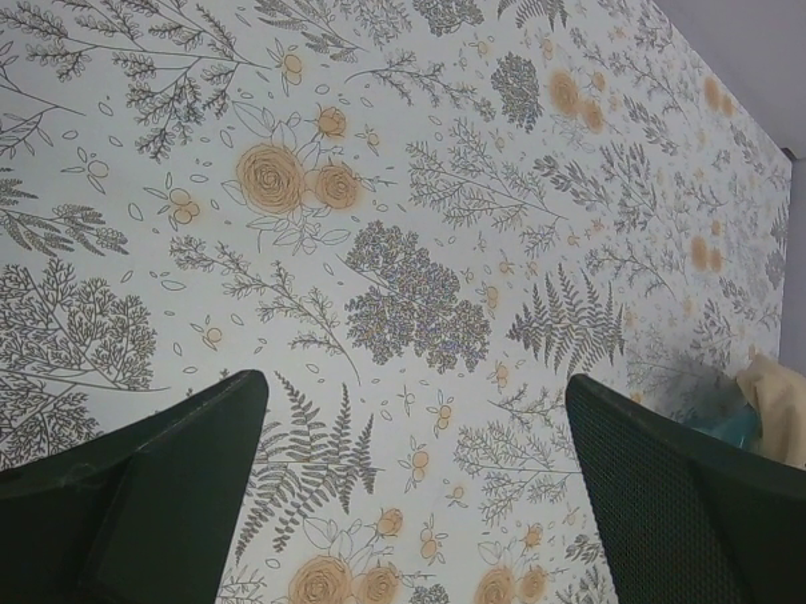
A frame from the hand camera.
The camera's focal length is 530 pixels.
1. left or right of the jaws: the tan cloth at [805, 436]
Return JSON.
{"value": "right"}
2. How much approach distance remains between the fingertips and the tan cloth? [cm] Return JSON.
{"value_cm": 11.9}
